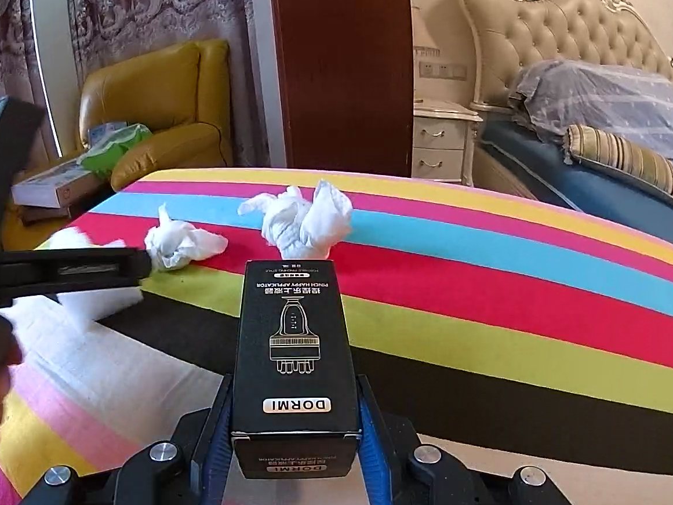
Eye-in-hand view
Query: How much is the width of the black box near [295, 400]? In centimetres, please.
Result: 3.6 centimetres
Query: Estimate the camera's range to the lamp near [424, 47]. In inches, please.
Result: 50.8 inches
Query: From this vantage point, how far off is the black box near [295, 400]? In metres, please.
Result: 0.100 metres
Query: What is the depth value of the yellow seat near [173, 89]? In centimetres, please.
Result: 135.2 centimetres
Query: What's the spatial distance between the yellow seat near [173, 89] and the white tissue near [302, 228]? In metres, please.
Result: 1.533 metres
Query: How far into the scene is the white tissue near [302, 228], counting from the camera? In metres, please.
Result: 0.237 metres
